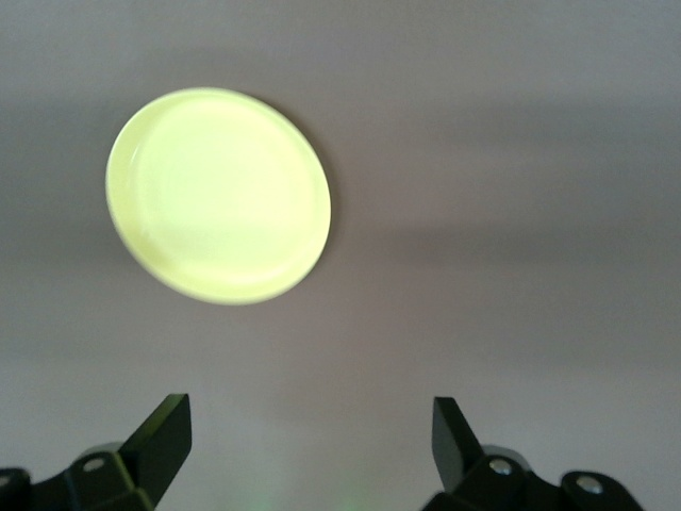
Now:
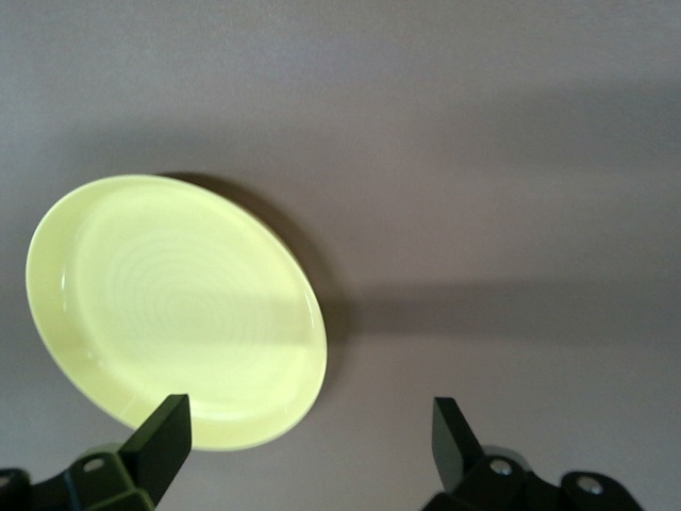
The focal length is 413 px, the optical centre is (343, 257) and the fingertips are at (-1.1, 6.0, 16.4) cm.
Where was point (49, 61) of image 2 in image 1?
[141, 2]
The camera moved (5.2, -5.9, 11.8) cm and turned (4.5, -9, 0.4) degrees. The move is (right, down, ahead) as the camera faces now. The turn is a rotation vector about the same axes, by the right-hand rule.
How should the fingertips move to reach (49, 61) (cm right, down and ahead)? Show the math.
Same point in image 1: (141, 2)
Lens distortion: small
With the camera's turn undone = (141, 2) rotated by (-4.5, 9, -0.4) degrees = (221, 59)
Disparity in x = 221 - 49 = 172 px
Pixels from centre = 221 - 343 = -122 px
Depth = (focal length * move right - pixels from centre * move ahead) / disparity = (413 * 5.2 - (-122) * 11.8) / 172 = (2147.6 - (-1439.6)) / 172 = 3587.2 / 172 = 20.9 cm
Right of the camera = (x - centre x) * depth / focal length = (49 - 343) * 20.9 / 413 = -14.9 cm
Down from the camera = (y - centre y) * depth / focal length = (61 - 257) * 20.9 / 413 = -9.9 cm
Offset = (right, down, depth) - fingertips = (-14.9, -9.9, 20.9) - (-1.1, 6.0, 16.4) = (-13.8, -15.9, 4.5) cm
Between the fingers? no
